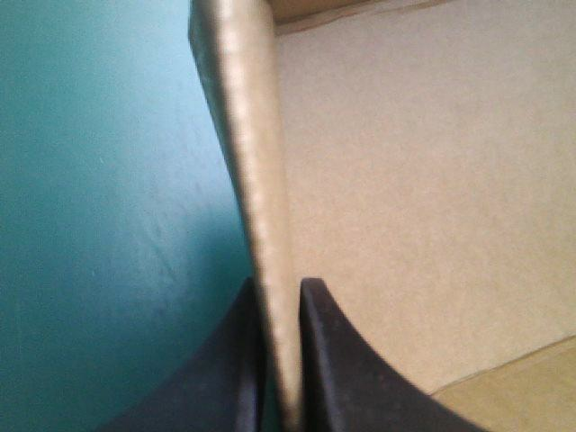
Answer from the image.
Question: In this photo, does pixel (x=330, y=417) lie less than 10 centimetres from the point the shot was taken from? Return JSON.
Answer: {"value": true}

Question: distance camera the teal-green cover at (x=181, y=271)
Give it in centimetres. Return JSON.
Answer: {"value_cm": 28}

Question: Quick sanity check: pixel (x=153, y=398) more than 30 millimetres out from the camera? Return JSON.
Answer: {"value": true}

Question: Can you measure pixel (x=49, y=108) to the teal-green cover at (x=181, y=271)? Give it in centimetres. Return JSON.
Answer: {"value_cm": 14}

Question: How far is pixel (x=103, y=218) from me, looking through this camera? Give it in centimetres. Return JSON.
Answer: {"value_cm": 28}

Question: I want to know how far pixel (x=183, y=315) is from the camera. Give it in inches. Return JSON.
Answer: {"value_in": 11}

